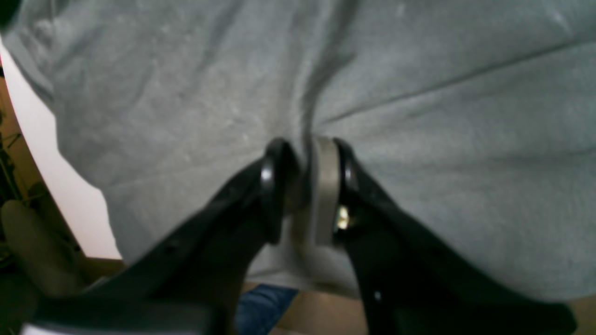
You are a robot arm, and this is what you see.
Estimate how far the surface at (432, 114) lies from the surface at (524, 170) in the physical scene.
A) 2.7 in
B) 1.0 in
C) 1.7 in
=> C)
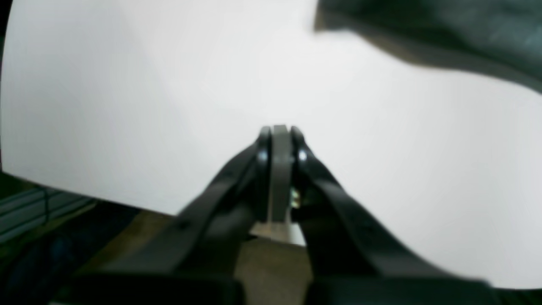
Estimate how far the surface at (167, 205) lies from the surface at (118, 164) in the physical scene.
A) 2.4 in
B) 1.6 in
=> B)
